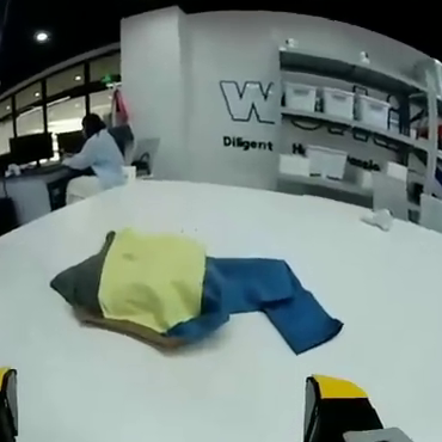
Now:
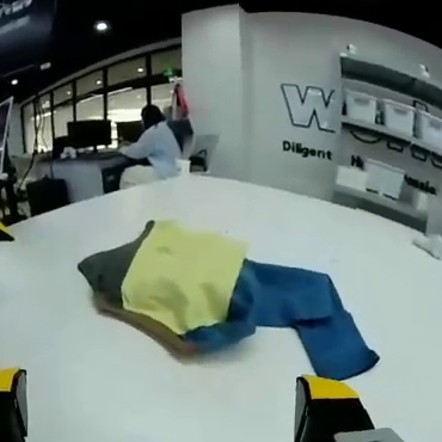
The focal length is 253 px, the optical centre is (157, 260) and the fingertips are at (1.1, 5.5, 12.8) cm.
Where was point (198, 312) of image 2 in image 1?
[175, 309]
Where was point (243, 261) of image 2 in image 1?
[205, 258]
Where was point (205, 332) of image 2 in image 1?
[184, 326]
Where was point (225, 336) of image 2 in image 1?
[202, 327]
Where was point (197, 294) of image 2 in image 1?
[170, 293]
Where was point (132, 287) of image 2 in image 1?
[108, 296]
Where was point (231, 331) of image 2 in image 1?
[207, 322]
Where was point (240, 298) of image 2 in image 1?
[210, 292]
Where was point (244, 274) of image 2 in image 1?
[209, 270]
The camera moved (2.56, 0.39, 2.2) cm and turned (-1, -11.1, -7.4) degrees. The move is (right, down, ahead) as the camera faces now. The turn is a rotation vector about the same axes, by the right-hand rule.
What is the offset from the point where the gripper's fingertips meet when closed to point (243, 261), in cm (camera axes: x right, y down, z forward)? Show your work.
In image 1: (205, 258)
Lens distortion: too large to triangulate
Depth: about 33.4 cm
Right of the camera: about 11.8 cm
Down from the camera: about 0.0 cm
Offset = (right, down, depth) - fingertips = (11.8, 0.0, 33.4) - (1.1, 5.5, 12.8) = (10.7, -5.5, 20.6) cm
Between the fingers? no
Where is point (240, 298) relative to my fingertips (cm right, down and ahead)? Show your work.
In image 1: (210, 292)
Lens distortion: too large to triangulate
Depth: about 27.6 cm
Right of the camera: about 9.5 cm
Down from the camera: about 4.3 cm
Offset = (right, down, depth) - fingertips = (9.5, 4.3, 27.6) - (1.1, 5.5, 12.8) = (8.4, -1.2, 14.8) cm
Between the fingers? no
